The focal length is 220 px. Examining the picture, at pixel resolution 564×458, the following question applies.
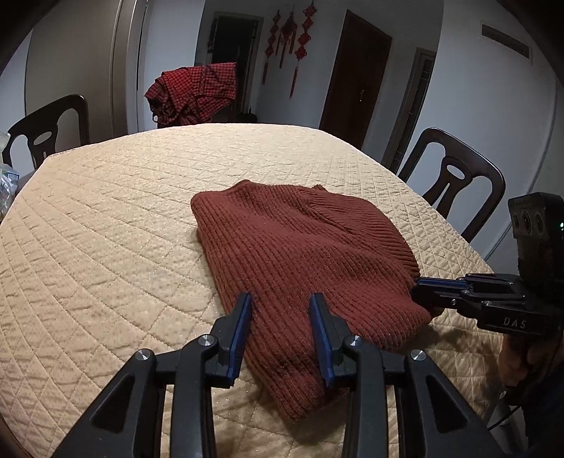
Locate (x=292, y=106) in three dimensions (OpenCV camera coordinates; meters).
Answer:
(0.180, -1.673, 2.298)

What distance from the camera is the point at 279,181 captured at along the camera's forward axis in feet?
1.038

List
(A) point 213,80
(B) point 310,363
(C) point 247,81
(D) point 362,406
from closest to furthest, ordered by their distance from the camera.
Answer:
(D) point 362,406 < (B) point 310,363 < (A) point 213,80 < (C) point 247,81

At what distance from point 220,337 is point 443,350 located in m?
0.209

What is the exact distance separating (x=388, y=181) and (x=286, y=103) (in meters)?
2.528

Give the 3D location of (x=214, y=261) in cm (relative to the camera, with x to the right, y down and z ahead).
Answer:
(-4.7, 1.5, 15.7)

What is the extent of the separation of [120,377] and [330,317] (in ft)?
0.312

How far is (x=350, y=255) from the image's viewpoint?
0.533ft

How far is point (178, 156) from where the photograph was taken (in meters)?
0.338

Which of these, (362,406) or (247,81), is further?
(247,81)

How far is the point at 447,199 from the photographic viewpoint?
553 millimetres

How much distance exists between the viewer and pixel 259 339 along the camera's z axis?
0.371 feet

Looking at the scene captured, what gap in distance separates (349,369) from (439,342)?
166 millimetres

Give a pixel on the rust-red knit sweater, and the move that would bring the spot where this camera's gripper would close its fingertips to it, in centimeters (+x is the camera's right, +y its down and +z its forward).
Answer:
[299,271], offset (1.5, -1.5, 1.5)

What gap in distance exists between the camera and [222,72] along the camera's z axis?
0.770 meters

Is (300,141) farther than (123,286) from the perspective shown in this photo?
Yes

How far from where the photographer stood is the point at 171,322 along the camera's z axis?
0.453 ft

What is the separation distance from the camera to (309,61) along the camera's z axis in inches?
70.83
